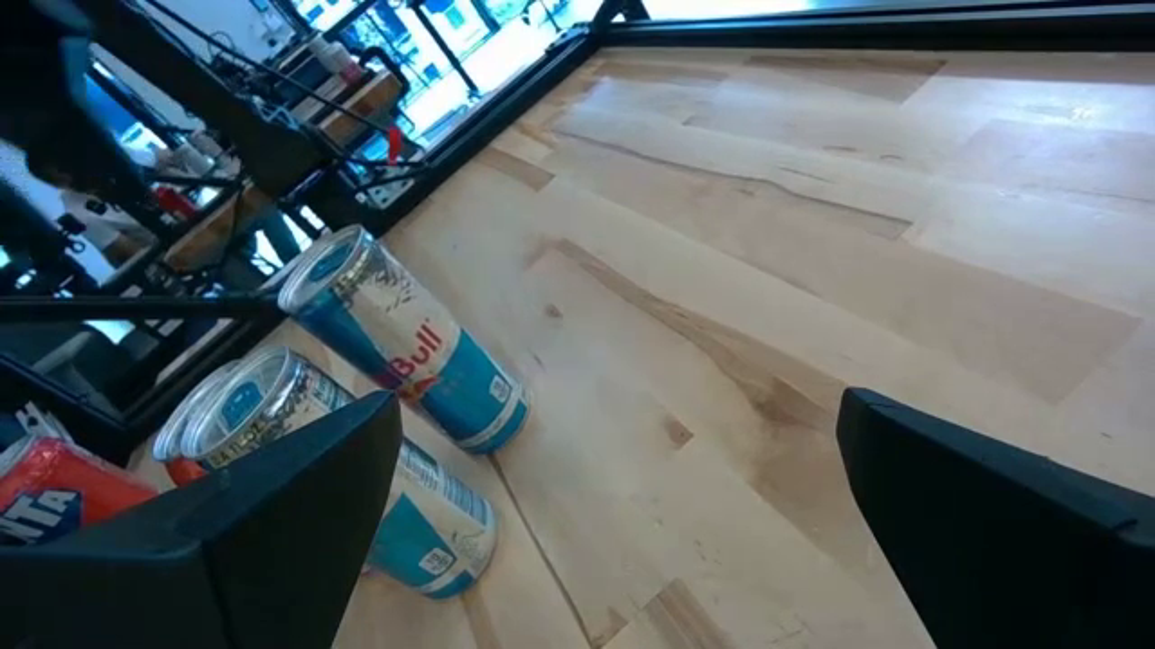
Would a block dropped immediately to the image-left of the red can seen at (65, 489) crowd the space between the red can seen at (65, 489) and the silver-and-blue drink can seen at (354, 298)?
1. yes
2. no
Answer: 2
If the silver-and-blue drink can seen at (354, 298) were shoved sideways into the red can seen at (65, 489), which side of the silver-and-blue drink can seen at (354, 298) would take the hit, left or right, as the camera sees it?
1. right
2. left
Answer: 2
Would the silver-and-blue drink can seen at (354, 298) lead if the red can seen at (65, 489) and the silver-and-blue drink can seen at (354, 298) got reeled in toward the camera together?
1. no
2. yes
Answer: 2
